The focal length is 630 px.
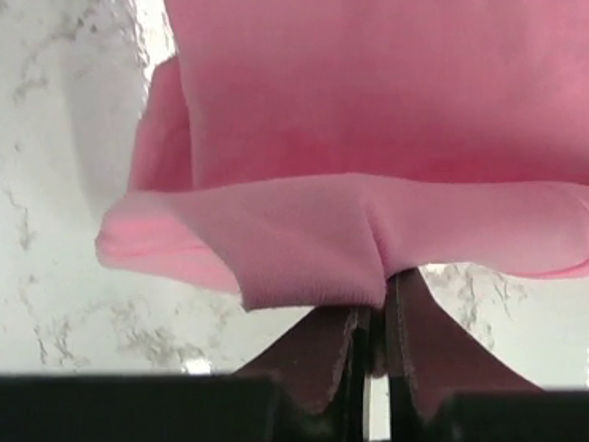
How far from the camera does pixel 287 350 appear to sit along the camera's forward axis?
0.287ft

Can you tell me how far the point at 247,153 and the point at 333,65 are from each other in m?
0.054

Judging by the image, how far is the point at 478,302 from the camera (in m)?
0.331

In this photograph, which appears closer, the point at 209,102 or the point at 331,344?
the point at 331,344

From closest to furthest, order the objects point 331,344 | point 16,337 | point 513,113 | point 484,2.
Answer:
point 331,344 → point 484,2 → point 513,113 → point 16,337

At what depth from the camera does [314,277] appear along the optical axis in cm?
12.8

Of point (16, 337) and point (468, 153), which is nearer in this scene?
point (468, 153)

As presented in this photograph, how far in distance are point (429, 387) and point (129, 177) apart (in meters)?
0.242

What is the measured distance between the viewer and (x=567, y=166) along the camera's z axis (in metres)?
0.293

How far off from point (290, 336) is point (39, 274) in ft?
0.821

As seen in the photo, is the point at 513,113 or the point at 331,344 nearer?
the point at 331,344

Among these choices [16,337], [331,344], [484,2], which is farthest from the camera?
[16,337]

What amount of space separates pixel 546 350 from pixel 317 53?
216 millimetres

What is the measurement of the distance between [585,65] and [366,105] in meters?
0.105

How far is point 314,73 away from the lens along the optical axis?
272 mm

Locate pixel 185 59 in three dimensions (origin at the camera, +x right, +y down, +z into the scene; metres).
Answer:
(-0.045, -0.068, 0.268)

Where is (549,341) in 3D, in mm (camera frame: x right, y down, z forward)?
(146, 69, 345)

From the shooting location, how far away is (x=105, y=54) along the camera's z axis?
0.270m

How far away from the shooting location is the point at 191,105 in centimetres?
27.4

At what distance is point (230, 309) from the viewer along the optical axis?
12.89 inches

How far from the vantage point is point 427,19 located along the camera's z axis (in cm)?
26.2

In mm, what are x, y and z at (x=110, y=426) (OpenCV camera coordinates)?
(-9, 10, 34)

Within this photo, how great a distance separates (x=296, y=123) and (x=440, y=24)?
77mm
